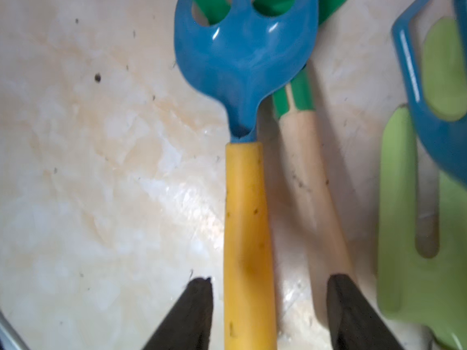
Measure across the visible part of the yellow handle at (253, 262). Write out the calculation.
Actual span ≈ 2.2 cm
Endpoints: (223, 263), (273, 262)
Apparent span = √((273 − 223)² + (263 − 262)²) = 50 px
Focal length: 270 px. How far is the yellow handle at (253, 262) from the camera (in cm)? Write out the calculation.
Depth = focal length × actual span / apparent span = 270 × 2.2 / 50 = 11.9 cm
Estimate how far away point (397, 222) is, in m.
0.128
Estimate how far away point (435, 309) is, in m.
0.121
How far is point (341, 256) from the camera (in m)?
0.118
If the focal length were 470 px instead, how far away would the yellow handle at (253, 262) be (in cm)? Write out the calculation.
Depth = focal length × actual span / apparent span = 470 × 2.2 / 50 = 20.7 cm
